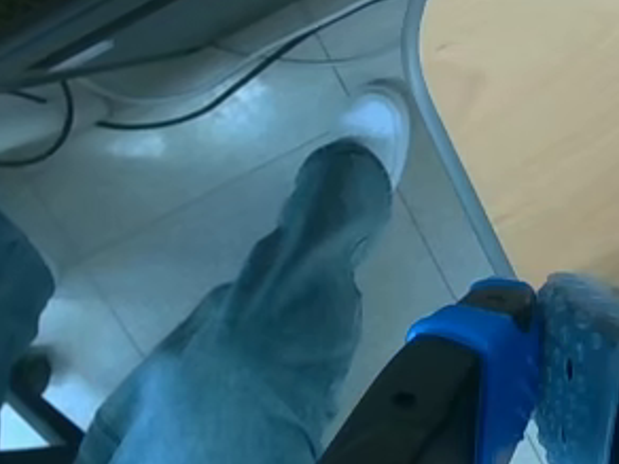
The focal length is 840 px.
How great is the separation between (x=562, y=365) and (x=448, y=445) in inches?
1.23

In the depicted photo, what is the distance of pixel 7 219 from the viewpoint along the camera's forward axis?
48.18 inches

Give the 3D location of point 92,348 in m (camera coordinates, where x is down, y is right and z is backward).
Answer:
(0.180, -0.325, -1.340)

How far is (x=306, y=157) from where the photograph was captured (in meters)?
1.183

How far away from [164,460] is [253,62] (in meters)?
0.649

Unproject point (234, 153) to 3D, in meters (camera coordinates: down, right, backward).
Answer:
(-0.108, -0.099, -1.207)

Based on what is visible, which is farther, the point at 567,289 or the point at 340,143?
the point at 340,143

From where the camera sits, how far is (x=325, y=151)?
1.094 metres

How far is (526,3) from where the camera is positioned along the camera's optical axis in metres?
0.327

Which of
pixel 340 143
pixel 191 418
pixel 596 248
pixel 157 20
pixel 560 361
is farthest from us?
pixel 340 143

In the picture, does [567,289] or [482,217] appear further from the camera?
[482,217]

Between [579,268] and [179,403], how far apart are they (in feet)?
1.321

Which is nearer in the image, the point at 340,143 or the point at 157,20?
the point at 157,20

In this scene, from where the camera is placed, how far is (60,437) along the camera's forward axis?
124.9 cm

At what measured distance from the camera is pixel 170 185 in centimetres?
123.9

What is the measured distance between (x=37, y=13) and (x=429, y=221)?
0.670 m

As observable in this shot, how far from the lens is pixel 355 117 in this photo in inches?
43.83

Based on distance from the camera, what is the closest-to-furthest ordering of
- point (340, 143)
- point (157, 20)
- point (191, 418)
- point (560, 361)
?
point (560, 361) → point (191, 418) → point (157, 20) → point (340, 143)

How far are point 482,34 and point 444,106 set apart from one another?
3.3 centimetres

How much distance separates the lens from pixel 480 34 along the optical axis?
335 millimetres

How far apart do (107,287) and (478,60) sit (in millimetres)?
1047

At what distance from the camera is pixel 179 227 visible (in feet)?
4.116

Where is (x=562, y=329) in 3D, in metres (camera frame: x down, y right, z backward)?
(0.014, 0.036, -0.115)
